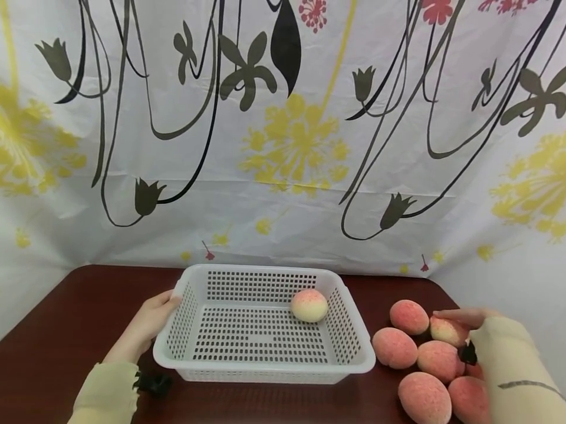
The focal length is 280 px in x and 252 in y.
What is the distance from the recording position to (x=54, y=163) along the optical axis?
535mm

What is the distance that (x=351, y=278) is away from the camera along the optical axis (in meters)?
0.948

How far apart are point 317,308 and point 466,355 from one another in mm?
259

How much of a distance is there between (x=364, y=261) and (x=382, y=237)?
0.304 ft

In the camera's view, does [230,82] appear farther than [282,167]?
No

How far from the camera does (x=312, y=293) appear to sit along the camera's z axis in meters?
0.616

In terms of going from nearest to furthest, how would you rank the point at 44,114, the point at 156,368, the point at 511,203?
the point at 156,368 → the point at 44,114 → the point at 511,203

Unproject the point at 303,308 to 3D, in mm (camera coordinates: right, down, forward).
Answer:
(43, 226, 596)

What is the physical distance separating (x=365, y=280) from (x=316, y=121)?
1.990ft

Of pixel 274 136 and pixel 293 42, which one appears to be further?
pixel 274 136

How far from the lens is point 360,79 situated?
574mm

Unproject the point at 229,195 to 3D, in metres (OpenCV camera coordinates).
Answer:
(-0.128, -0.045, 0.666)

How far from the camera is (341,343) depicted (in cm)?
54.1

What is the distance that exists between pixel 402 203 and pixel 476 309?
0.930ft

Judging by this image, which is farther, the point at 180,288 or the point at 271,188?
the point at 271,188

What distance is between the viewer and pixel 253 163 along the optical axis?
633 millimetres

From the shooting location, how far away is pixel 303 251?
746 millimetres

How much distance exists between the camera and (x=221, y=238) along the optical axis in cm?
71.8

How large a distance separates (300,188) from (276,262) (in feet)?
0.773

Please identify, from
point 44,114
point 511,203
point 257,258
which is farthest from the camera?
point 257,258

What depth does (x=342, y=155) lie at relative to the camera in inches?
25.14

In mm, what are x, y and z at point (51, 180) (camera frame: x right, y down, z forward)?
(-480, -73, 554)

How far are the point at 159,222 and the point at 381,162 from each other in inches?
21.71
